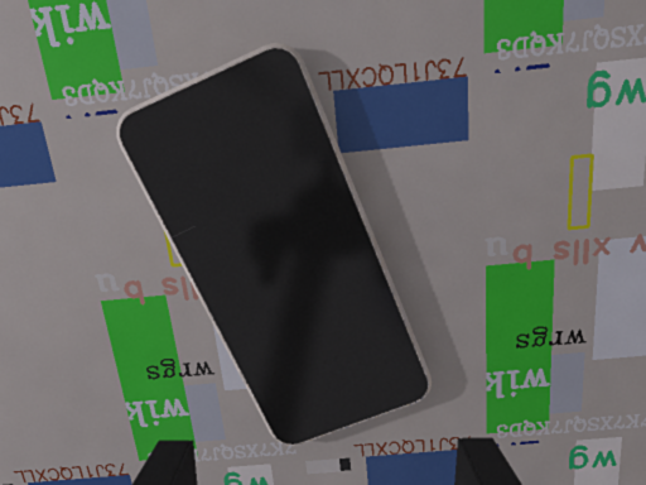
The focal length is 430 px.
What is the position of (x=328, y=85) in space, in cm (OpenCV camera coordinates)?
(0.2, -5.8, 15.9)

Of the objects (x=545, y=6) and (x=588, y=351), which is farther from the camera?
(x=588, y=351)

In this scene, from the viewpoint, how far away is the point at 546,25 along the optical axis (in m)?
0.153

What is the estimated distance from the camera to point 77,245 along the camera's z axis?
17.5 cm

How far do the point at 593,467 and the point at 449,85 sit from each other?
18.6 cm

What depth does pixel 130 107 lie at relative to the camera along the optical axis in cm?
16.1

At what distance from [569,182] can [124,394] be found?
0.208m

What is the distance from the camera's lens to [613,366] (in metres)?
0.186

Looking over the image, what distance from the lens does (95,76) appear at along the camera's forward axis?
15.9 centimetres

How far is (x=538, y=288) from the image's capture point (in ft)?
0.582

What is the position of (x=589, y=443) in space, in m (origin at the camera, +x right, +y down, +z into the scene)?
(0.122, 0.092, 0.196)

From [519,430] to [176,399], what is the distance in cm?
15.6

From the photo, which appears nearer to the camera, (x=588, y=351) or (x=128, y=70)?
(x=128, y=70)

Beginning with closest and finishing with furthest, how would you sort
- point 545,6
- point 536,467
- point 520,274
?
point 545,6, point 520,274, point 536,467

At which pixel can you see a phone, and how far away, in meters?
(276, 244), 0.165 meters

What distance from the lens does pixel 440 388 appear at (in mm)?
189

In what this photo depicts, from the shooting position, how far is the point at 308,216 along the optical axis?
6.40 inches

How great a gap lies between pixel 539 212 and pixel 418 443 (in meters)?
0.116
